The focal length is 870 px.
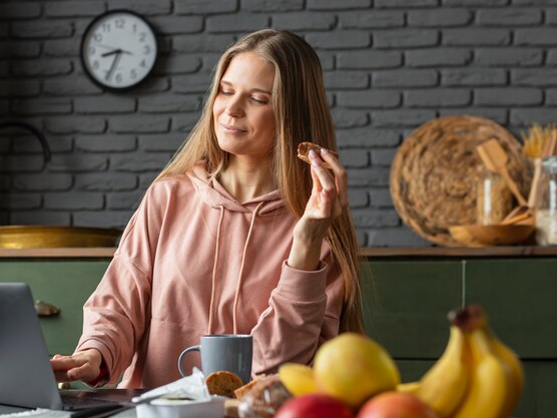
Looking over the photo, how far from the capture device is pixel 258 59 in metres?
1.76

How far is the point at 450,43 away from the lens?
2.94 metres

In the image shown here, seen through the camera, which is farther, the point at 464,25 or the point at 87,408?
the point at 464,25

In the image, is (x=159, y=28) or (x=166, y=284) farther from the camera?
(x=159, y=28)

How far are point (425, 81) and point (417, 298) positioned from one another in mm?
879

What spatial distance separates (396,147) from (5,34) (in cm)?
144

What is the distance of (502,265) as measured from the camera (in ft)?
7.76

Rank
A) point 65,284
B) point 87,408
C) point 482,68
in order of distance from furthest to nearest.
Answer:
point 482,68 → point 65,284 → point 87,408

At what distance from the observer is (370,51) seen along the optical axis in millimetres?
2965

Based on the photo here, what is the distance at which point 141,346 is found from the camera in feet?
5.78

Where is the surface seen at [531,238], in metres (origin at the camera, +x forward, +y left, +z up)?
(2.51, -0.73, -0.08)

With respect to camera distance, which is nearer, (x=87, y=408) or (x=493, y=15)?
(x=87, y=408)

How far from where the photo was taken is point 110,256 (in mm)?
2439

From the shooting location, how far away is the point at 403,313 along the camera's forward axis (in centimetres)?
238

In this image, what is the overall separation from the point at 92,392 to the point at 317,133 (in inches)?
29.9

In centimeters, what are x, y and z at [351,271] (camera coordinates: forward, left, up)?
(173, -14, -12)

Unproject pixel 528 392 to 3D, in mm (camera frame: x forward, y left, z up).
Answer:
(2330, -664, -487)

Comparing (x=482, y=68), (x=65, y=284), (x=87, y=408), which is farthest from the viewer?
(x=482, y=68)

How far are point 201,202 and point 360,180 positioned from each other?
1197 millimetres

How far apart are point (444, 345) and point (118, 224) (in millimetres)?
1241

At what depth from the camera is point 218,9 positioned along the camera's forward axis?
9.92 feet

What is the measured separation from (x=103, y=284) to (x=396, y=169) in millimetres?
1363

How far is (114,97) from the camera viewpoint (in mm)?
3045
